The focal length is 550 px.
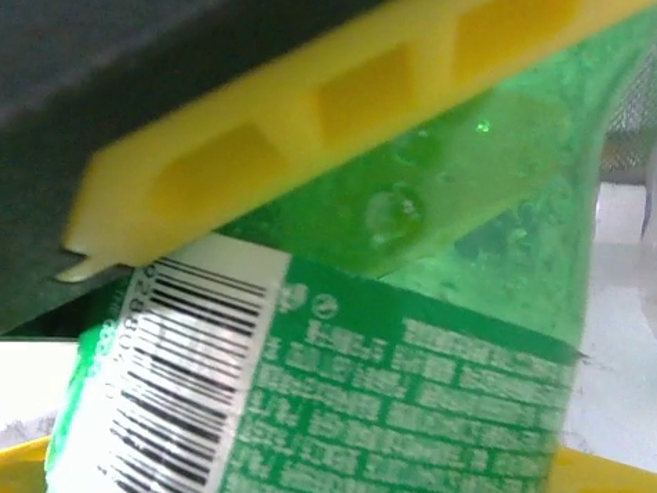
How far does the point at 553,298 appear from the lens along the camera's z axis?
63 mm

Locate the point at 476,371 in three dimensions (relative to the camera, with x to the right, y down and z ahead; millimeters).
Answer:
(15, 13, 58)

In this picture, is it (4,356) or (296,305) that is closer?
(296,305)

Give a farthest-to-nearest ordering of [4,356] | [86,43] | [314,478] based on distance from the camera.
[4,356] > [314,478] > [86,43]

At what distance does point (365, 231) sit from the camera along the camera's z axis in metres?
0.056

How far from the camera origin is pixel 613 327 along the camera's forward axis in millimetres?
283

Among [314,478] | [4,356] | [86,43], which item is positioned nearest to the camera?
[86,43]

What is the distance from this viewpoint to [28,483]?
0.222 ft

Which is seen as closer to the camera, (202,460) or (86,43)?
(86,43)

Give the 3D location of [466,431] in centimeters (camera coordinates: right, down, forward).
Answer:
(1.4, 1.9, 5.8)

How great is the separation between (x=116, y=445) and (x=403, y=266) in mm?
36

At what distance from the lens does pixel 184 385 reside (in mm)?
55

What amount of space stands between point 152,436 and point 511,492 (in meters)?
0.039

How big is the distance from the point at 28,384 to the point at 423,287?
0.373 m

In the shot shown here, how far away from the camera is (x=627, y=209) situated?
0.276m

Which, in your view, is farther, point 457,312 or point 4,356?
point 4,356

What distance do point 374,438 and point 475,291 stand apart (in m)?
0.018

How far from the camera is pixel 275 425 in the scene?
0.053 m

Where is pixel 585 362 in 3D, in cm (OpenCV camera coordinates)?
(12.6, 5.7, 27.4)

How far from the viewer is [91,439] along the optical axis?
0.059 meters

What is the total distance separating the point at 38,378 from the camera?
13.82 inches
